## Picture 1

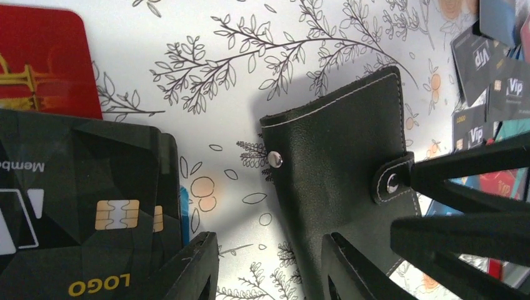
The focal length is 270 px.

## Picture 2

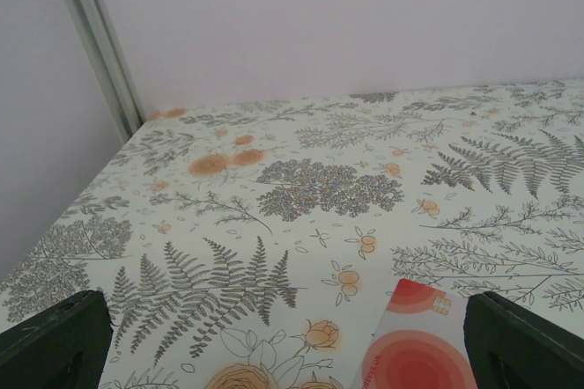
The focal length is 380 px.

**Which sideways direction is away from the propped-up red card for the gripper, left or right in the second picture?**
Left

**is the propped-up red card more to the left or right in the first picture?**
Left

